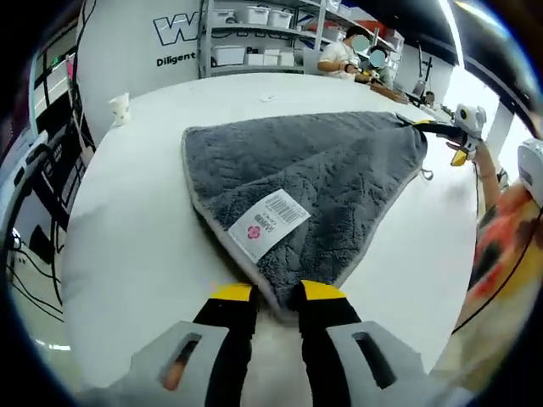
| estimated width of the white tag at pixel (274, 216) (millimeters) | 30 |
